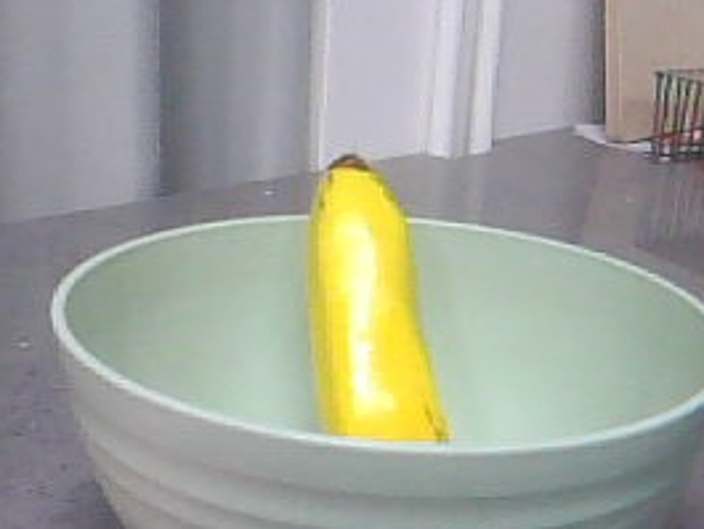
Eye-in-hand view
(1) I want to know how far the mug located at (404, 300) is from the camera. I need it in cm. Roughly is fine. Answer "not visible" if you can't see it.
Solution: not visible
(2) How much extra depth does the spot at (320, 144) have over the spot at (240, 291) (cm)? Roughly is fine.
Solution: 48 centimeters more distance.
(3) Depth reading at the spot at (266, 83) (cm)? Roughly is fine.
Solution: I'd estimate 90 centimeters.
(4) the depth at the banana (cm)? Roughly is fine. Answer "not visible" if you can't see it.
Solution: Looks like 44 centimeters.
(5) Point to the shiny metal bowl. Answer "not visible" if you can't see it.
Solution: not visible
(6) Locate a bowl with one point. Answer "not visible" if you can't see it.
Solution: (394, 498)
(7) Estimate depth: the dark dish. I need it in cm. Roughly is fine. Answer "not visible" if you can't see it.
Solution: not visible
